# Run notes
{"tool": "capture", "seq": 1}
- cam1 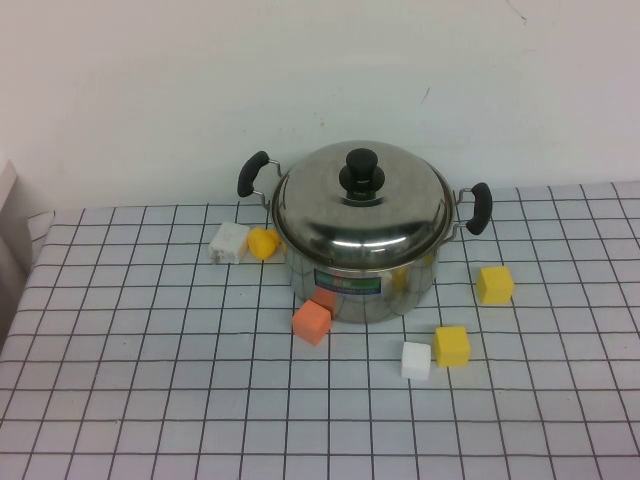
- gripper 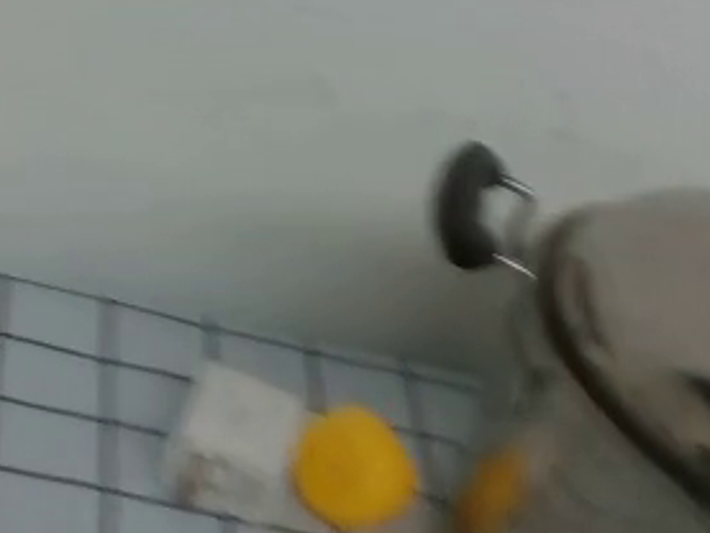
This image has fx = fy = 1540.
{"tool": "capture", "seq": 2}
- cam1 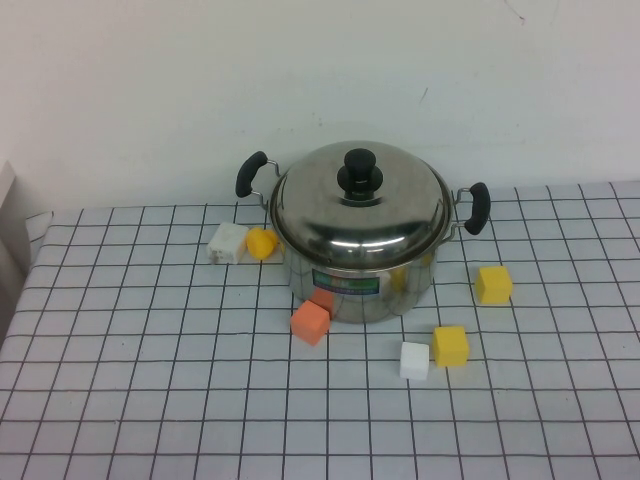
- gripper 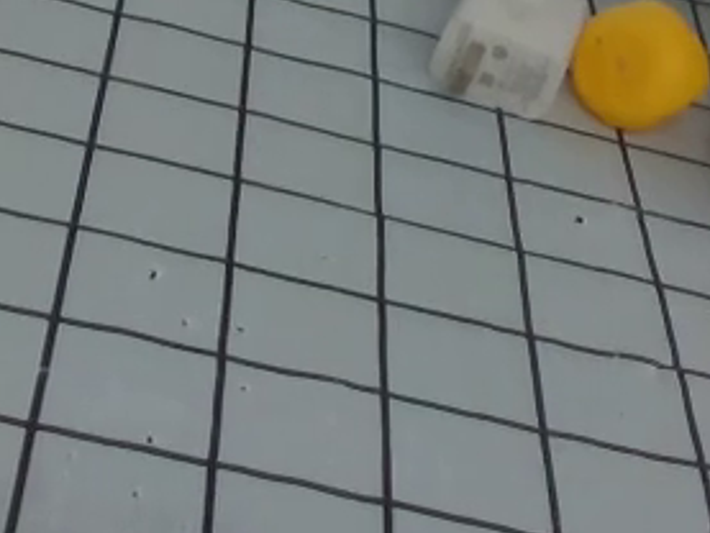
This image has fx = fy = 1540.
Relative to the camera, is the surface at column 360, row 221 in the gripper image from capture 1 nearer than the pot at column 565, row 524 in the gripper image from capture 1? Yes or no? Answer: no
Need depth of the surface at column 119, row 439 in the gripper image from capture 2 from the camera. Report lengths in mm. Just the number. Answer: 427
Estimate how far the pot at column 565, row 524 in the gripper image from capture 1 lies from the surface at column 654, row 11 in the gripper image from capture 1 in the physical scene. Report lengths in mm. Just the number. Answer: 256
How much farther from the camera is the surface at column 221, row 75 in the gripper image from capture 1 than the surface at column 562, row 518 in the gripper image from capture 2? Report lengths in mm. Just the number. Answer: 248
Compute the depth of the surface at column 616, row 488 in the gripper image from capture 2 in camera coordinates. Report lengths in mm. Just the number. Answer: 476
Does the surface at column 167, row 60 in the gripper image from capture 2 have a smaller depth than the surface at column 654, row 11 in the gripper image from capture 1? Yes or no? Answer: yes
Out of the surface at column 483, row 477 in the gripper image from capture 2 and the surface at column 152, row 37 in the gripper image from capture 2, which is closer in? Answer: surface at column 483, row 477 in the gripper image from capture 2
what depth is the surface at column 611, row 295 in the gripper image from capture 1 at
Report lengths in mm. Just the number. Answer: 598
